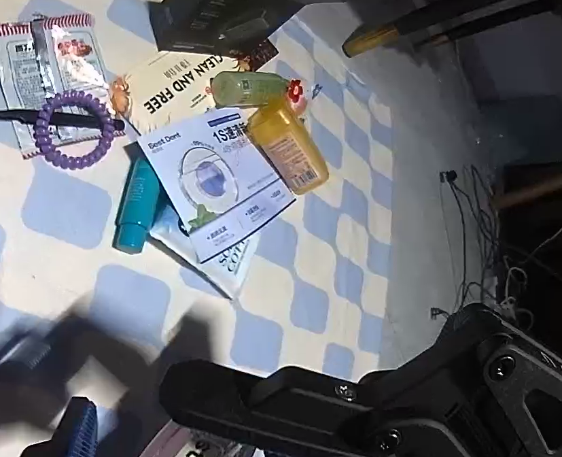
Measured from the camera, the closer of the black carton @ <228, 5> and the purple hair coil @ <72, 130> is the purple hair coil.
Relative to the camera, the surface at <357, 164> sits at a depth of 49 centimetres.
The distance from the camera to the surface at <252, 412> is 10 centimetres.
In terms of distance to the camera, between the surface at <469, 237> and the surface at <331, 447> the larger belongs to the surface at <469, 237>.
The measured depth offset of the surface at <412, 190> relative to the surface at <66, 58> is 35 centimetres.
